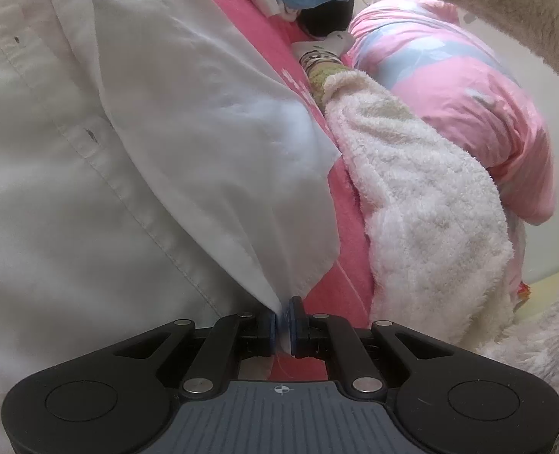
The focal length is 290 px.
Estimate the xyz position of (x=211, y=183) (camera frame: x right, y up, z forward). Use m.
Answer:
(-0.030, 0.020, 0.125)

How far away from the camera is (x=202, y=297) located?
0.115 metres

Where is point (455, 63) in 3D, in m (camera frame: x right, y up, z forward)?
(0.391, 0.371, 0.473)

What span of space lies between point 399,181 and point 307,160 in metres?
0.140

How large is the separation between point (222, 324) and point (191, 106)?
0.105m

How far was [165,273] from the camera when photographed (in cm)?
10.5

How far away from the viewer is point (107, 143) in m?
0.099

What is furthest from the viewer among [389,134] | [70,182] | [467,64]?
[467,64]

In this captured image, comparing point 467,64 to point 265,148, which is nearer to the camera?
point 265,148

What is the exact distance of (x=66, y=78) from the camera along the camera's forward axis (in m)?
0.091

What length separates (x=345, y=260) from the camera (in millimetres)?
239

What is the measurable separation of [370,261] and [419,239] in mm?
54

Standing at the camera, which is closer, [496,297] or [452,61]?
[496,297]

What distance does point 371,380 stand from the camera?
0.059 m

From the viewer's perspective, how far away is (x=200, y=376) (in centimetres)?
6.2

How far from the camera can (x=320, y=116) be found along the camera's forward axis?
0.345m

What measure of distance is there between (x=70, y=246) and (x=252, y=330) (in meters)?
0.073

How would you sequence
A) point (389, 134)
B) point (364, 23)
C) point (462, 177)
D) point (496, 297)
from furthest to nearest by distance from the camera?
1. point (364, 23)
2. point (389, 134)
3. point (462, 177)
4. point (496, 297)

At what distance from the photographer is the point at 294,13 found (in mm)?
487

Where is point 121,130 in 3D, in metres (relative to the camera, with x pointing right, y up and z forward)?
(-0.065, 0.040, 0.101)

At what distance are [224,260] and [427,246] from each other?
7.72 inches

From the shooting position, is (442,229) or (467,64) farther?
(467,64)

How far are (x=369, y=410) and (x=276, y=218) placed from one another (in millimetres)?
109
